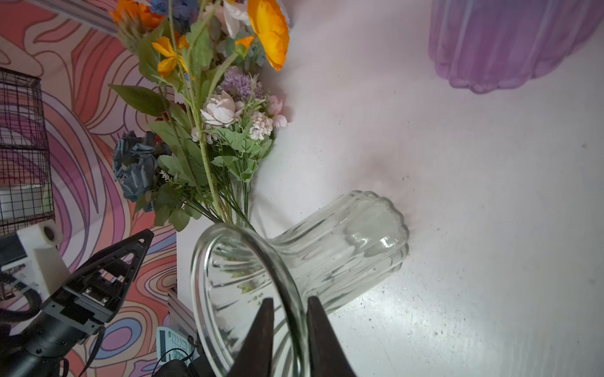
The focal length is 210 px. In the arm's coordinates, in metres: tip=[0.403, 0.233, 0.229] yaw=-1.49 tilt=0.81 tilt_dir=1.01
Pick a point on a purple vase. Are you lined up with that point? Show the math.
Purple vase: at (498, 42)
Going straight down, the gripper lands at: (398, 229)
Gap right in the image ≈ 0.078 m
Gap up in the image ≈ 0.141 m
Image right, in the arm's axes = (cos(yaw), sin(yaw)) = (cos(-1.49), sin(-1.49)) = (0.081, -0.997)
Image up, in the arm's axes = (-sin(yaw), cos(yaw)) = (0.997, 0.081)
Move = gap right × image right + gap up × image up = 0.078 × (0.081, -0.997) + 0.141 × (0.997, 0.081) = (0.147, -0.066) m
Goal = tip + move = (0.403, 0.233) + (0.147, -0.066) = (0.550, 0.167) m
Length of the move = √(0.147² + (-0.066)²) = 0.161 m
Lined up (within 0.02 m)? 0.161 ≥ 0.02, so no
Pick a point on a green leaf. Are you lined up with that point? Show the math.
Green leaf: at (139, 97)
Going straight down, the gripper lands at: (398, 229)
Gap right in the image ≈ -0.332 m
Gap up in the image ≈ 0.180 m
Image right, in the arm's axes = (cos(yaw), sin(yaw)) = (cos(-1.49), sin(-1.49)) = (0.081, -0.997)
Image up, in the arm's axes = (-sin(yaw), cos(yaw)) = (0.997, 0.081)
Move = gap right × image right + gap up × image up = -0.332 × (0.081, -0.997) + 0.180 × (0.997, 0.081) = (0.153, 0.346) m
Goal = tip + move = (0.403, 0.233) + (0.153, 0.346) = (0.556, 0.579) m
Length of the move = √(0.153² + 0.346²) = 0.378 m
Lined up (within 0.02 m)? 0.378 ≥ 0.02, so no
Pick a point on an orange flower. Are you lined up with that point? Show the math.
Orange flower: at (148, 17)
Going straight down, the gripper lands at: (398, 229)
Gap right in the image ≈ -0.294 m
Gap up in the image ≈ 0.280 m
Image right, in the arm's axes = (cos(yaw), sin(yaw)) = (cos(-1.49), sin(-1.49)) = (0.081, -0.997)
Image up, in the arm's axes = (-sin(yaw), cos(yaw)) = (0.997, 0.081)
Move = gap right × image right + gap up × image up = -0.294 × (0.081, -0.997) + 0.280 × (0.997, 0.081) = (0.255, 0.316) m
Goal = tip + move = (0.403, 0.233) + (0.255, 0.316) = (0.658, 0.549) m
Length of the move = √(0.255² + 0.316²) = 0.406 m
Lined up (within 0.02 m)? 0.406 ≥ 0.02, so no
